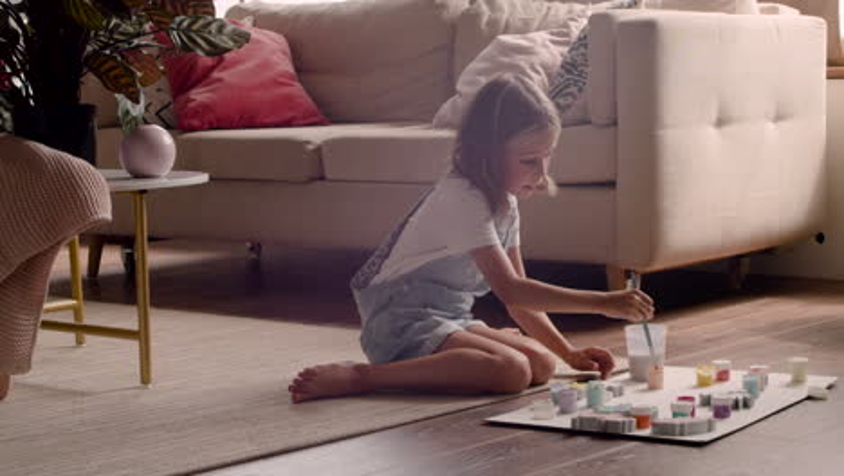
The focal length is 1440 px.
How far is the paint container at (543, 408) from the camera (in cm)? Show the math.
Opposite edges: (530, 409), (557, 409)
Physical size: about 4.3 cm
Size in pixels = 557 - 530 = 27 px
Depth = focal length * physical size / size in pixels = 1440 * 4.3 / 27 = 229.3 cm
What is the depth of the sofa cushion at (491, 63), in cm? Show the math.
Opposite edges: (434, 126), (575, 32)
Physical size: about 43.6 cm
Size in pixels = sqrt((575 - 434)^2 + (126 - 32)^2) = 169 px
Depth = focal length * physical size / size in pixels = 1440 * 43.6 / 169 = 371.5 cm
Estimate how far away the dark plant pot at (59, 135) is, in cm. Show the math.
Opposite edges: (13, 132), (95, 132)
Physical size: about 16.3 cm
Size in pixels = 95 - 13 = 82 px
Depth = focal length * physical size / size in pixels = 1440 * 16.3 / 82 = 286.2 cm
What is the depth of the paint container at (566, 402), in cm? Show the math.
Opposite edges: (566, 387), (565, 414)
Physical size: about 4.4 cm
Size in pixels = sqrt((566 - 565)^2 + (414 - 387)^2) = 27 px
Depth = focal length * physical size / size in pixels = 1440 * 4.4 / 27 = 234.7 cm
